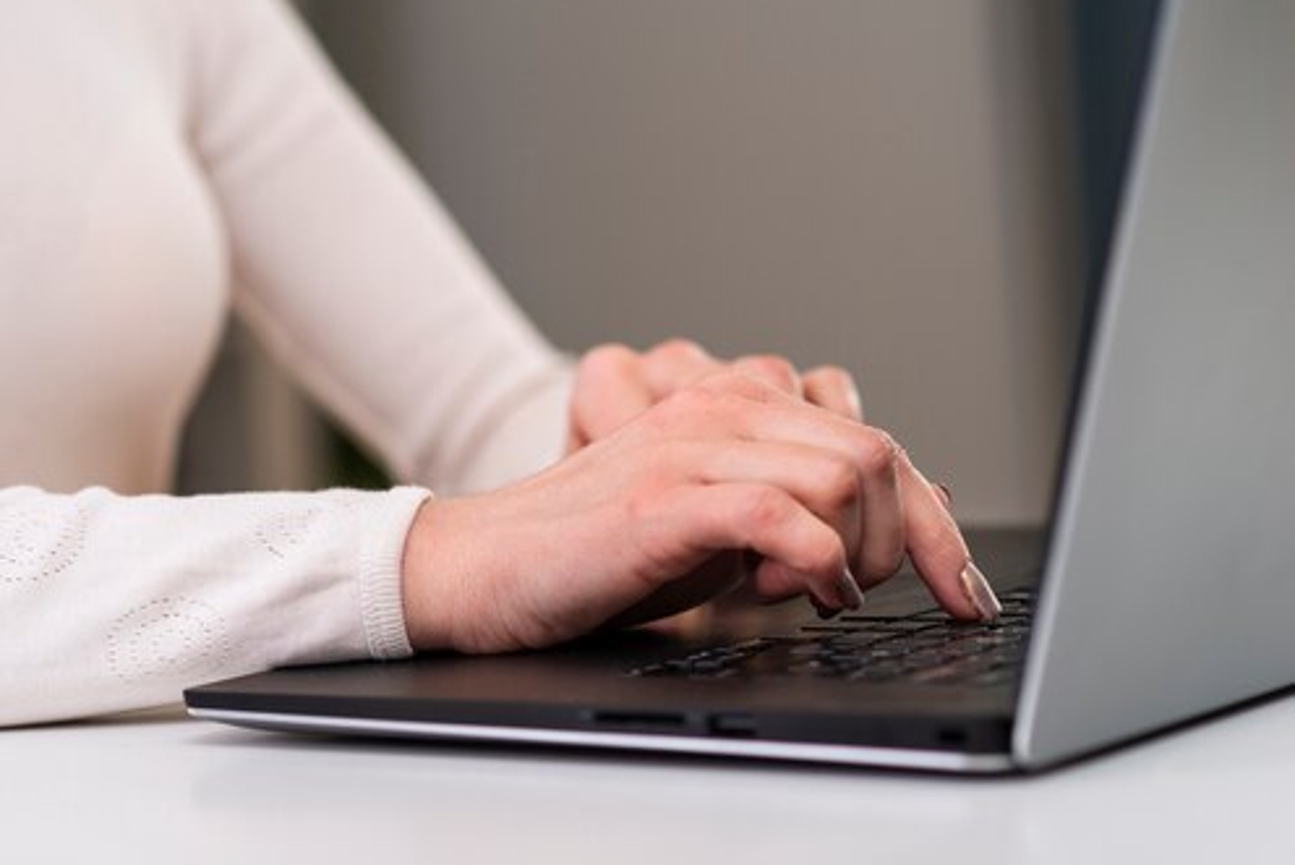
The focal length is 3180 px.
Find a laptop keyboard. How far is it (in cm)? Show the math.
Position in the image: (875, 652)
Endpoints: (630, 672), (1027, 641)
Size in the image = √((1027 − 630)² + (672 − 641)²) = 398 px
Actual size ≈ 11.5 cm
Distance from the camera = focal length × actual size ÷ size in the image = 3180 × 11.5 ÷ 398 = 91.9 cm
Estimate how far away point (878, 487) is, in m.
0.961
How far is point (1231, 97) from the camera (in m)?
0.776
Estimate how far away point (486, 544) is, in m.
0.972
